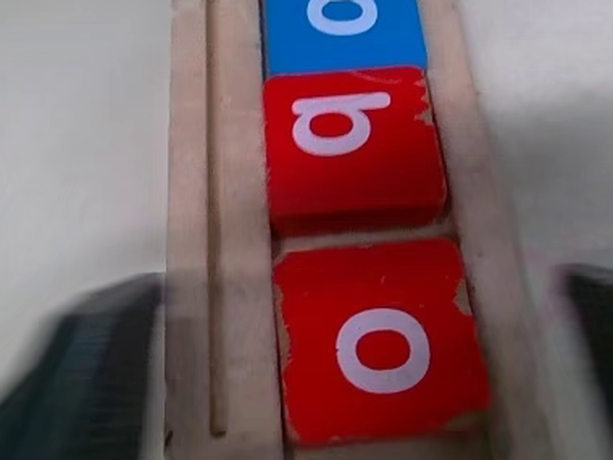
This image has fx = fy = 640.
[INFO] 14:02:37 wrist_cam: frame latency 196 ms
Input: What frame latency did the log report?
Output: 196 ms
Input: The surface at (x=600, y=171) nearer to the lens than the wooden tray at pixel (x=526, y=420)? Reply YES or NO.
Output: NO.
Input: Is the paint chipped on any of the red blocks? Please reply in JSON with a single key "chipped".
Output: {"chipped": true}
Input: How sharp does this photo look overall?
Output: It looks rather soft and low in detail, with the dark shapes at the lower left and right edges especially blurry.
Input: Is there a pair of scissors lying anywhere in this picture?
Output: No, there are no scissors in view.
